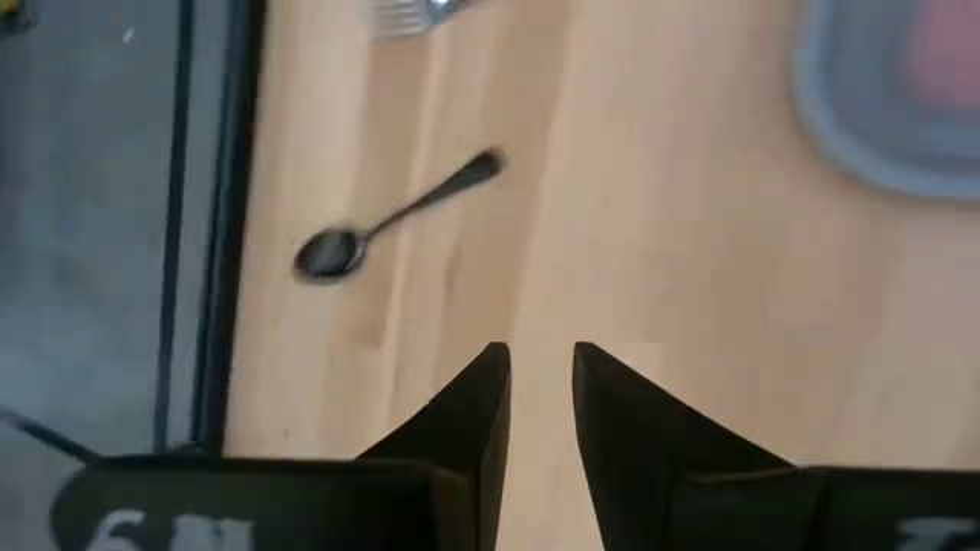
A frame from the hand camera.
(1) Measure the gap from the fingertips to the dark spoon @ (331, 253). In cm, please. Number only.
Solution: 27.5
